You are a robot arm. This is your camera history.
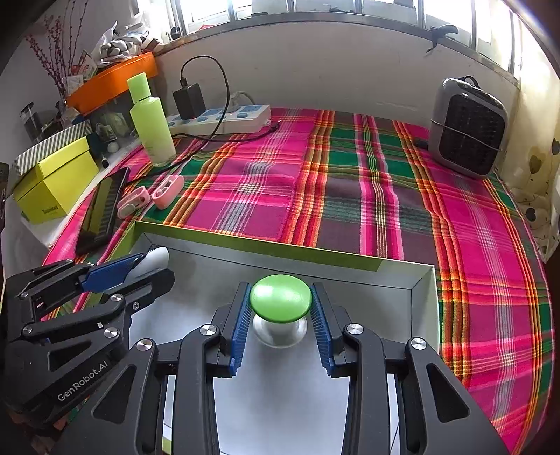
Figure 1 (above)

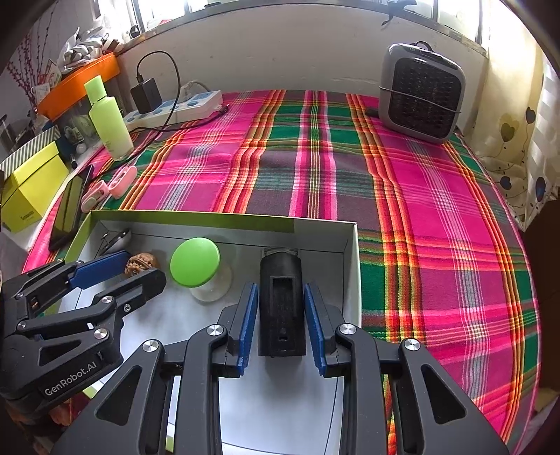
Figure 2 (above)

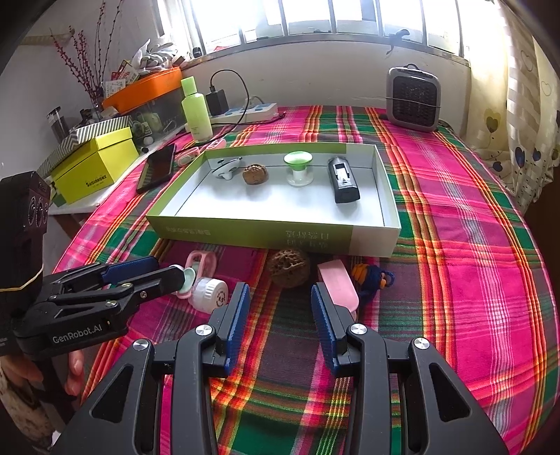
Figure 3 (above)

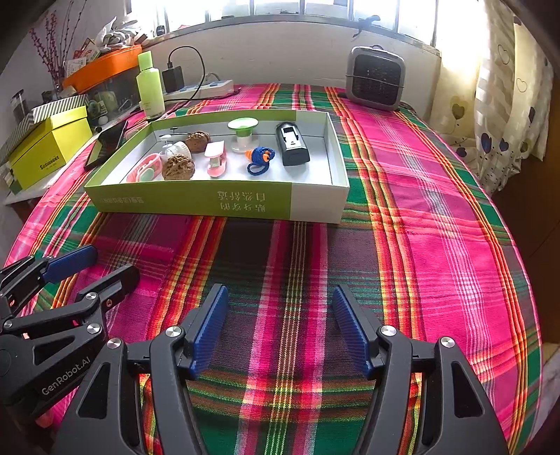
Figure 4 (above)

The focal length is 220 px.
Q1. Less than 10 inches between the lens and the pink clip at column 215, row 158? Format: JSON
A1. {"estimate": true}

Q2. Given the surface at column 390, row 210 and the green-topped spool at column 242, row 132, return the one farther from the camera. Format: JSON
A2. {"estimate": "green-topped spool at column 242, row 132"}

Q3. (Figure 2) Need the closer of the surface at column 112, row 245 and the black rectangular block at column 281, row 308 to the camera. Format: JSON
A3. {"estimate": "black rectangular block at column 281, row 308"}

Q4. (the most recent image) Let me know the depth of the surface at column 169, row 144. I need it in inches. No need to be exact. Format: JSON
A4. {"estimate_in": 9}

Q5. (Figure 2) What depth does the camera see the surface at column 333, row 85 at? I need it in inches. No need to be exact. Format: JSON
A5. {"estimate_in": 15}

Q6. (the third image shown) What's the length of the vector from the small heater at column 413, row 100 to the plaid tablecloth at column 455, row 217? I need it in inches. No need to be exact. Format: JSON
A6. {"estimate_in": 11}

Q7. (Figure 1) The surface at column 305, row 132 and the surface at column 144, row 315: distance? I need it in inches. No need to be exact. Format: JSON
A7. {"estimate_in": 12}

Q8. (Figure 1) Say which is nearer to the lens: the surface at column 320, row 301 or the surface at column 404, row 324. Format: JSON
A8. {"estimate": "surface at column 320, row 301"}

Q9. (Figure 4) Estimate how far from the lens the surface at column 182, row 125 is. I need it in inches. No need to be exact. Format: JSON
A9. {"estimate_in": 9}

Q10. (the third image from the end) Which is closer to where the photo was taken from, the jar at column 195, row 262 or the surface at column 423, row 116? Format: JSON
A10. {"estimate": "jar at column 195, row 262"}

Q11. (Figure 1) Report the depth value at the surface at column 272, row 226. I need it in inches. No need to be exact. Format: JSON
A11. {"estimate_in": 7}

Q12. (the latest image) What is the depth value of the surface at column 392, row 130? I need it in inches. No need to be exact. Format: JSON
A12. {"estimate_in": 11}

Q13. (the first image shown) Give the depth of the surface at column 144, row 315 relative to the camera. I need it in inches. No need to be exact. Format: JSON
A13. {"estimate_in": 6}

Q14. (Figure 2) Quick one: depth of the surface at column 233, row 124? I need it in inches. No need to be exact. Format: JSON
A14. {"estimate_in": 11}

